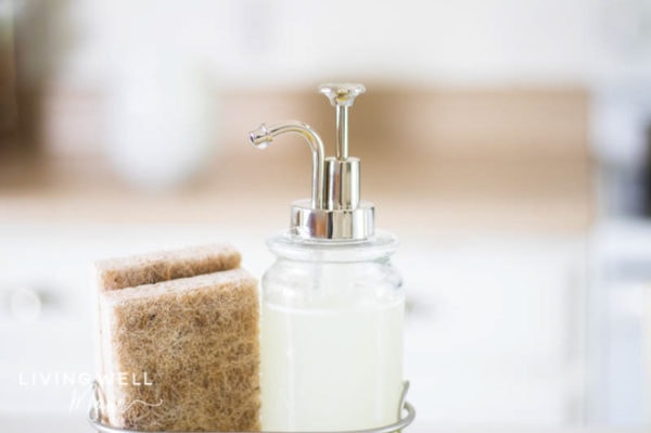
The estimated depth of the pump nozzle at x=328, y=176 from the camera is 68.5 cm.
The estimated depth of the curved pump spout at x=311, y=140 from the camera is 67.5 cm.
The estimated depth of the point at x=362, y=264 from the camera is 68.3 cm.
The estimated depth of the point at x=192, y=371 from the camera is 66.4 cm.
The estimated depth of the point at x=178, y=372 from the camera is 66.1 cm.
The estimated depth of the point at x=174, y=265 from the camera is 69.4 cm.
